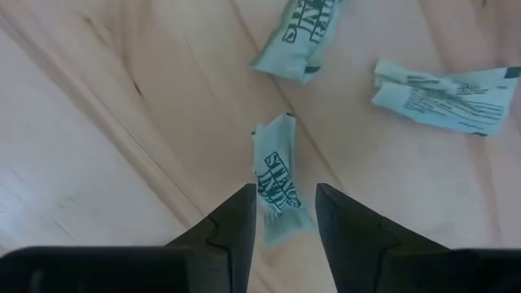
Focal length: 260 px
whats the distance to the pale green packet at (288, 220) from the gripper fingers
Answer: 14 millimeters
